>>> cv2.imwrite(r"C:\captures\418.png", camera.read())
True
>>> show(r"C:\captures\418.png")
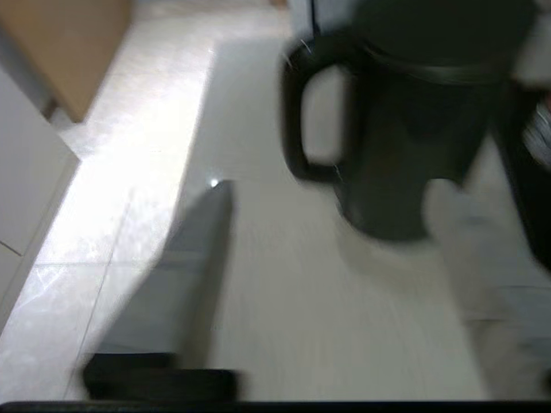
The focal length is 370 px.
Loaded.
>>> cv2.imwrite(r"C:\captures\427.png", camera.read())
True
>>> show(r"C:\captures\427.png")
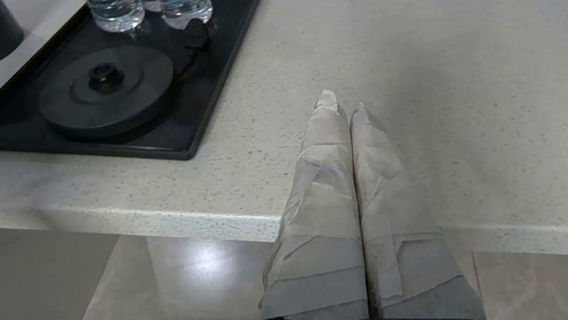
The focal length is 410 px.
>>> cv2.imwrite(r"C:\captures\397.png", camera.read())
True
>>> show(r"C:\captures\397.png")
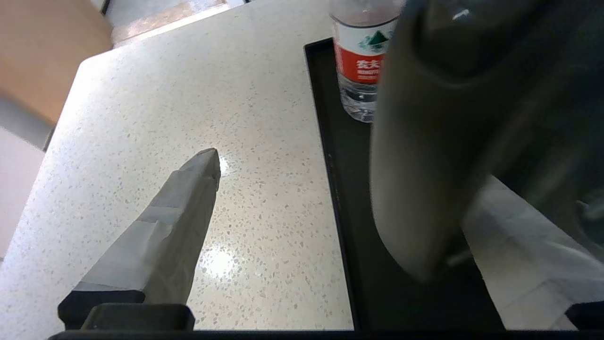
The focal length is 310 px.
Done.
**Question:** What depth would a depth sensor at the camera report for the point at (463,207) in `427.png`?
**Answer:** 11.6 inches

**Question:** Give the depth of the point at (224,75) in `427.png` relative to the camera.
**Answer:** 16.3 inches

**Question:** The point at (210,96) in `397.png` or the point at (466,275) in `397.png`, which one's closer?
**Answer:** The point at (466,275) in `397.png`

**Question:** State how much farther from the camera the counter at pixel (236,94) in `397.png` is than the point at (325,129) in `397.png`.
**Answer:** 2.9 inches

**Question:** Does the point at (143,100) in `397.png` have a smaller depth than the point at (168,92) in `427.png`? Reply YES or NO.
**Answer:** NO

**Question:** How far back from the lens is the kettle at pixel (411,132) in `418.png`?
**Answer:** 11.0 inches

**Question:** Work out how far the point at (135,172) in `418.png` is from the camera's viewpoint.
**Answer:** 69.4 inches

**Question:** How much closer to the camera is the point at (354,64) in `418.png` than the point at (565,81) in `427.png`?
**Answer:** 3.6 inches

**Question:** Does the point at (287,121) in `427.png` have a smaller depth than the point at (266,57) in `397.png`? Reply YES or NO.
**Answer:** YES

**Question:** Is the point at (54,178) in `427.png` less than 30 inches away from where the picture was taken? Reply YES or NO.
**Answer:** YES

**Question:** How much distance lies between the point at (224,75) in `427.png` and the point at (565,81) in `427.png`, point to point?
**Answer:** 13.2 inches

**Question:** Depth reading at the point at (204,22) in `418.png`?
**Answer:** 98.1 inches

